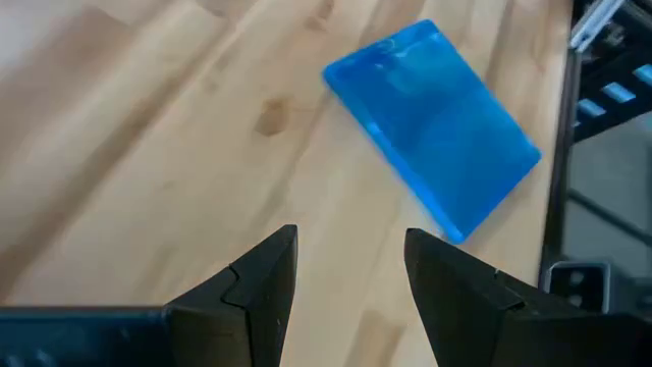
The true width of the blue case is 18.7 cm.
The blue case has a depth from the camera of 30.5 cm.
